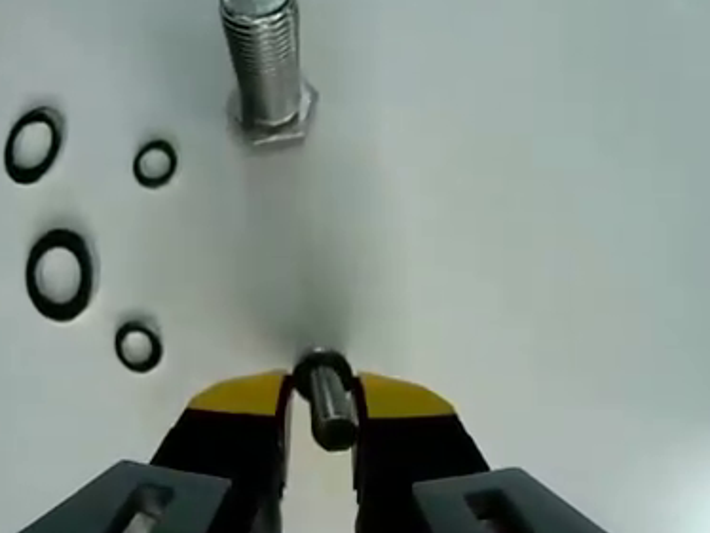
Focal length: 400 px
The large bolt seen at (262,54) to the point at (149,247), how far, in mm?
82 millimetres
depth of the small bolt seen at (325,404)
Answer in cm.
10.1 centimetres
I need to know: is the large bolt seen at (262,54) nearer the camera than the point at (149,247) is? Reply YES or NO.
YES
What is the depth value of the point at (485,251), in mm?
148 millimetres
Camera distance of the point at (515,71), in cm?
15.8 centimetres
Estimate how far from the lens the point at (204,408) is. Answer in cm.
8.6 centimetres
